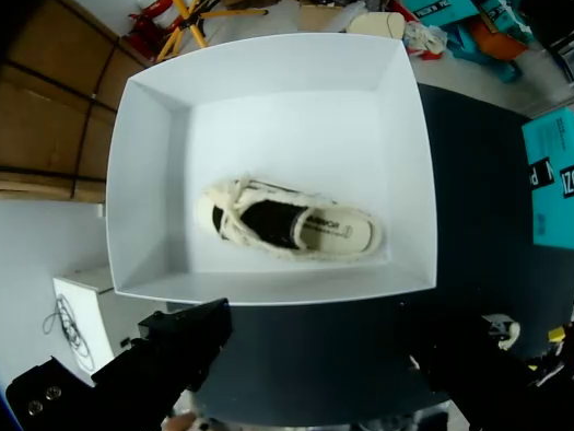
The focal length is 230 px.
Going straight from the shoebox @ (416, 173) to pixel (174, 265) covers 38.9 centimeters.
From the viewpoint of this photo, the shoebox @ (416, 173) is 22.5 centimeters away.
Comparing how far pixel (217, 209) and pixel (321, 106) are from the camera, the nearer is pixel (217, 209).
In the comparison between pixel (413, 142) and pixel (174, 265), the closer to the camera is pixel (413, 142).
The z-distance from the camera to pixel (444, 274) is 31.8 centimeters.
Seen from the camera, pixel (229, 398) lies at a depth of 35.0 centimeters.
Seen from the camera, pixel (180, 208) lies at a depth of 36.3 centimeters.
From pixel (217, 209) to pixel (321, 106) it is 22.8 centimeters.
